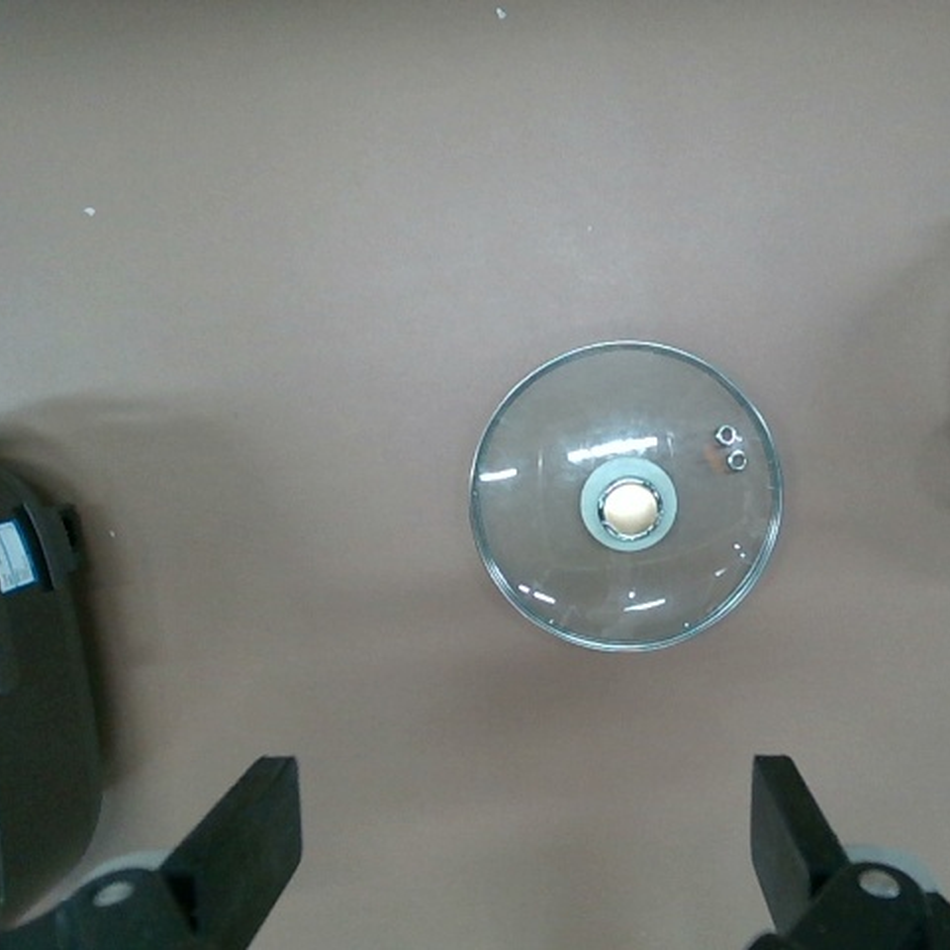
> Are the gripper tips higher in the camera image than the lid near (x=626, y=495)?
No.
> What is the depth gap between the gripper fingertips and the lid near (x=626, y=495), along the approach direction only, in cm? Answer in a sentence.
The forward offset of the lid near (x=626, y=495) from the gripper's fingertips along the gripper's axis is 39.5 centimeters.
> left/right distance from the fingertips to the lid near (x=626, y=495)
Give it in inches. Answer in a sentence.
The left/right displacement of the lid near (x=626, y=495) relative to the tool tip is 1.8 inches right.
